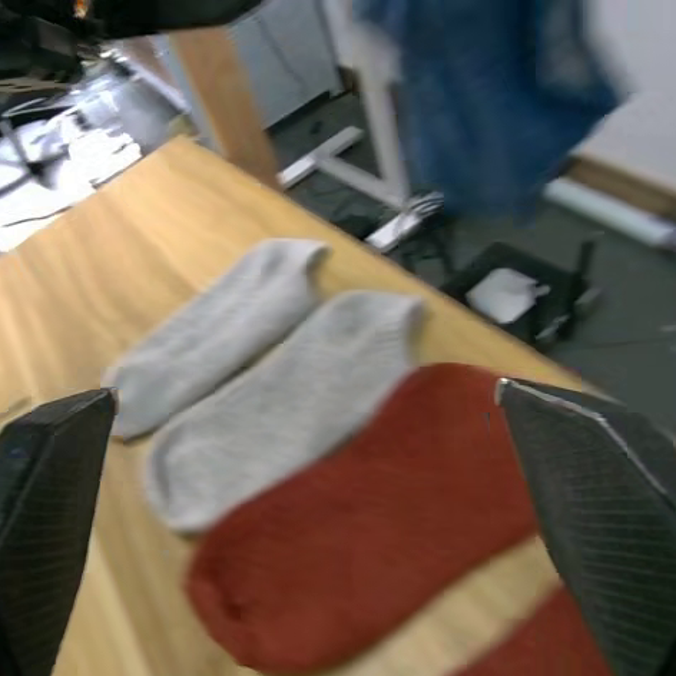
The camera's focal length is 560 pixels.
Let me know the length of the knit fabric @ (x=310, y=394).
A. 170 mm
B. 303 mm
A.
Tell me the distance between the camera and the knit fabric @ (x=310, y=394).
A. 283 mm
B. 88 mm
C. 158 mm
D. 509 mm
A.
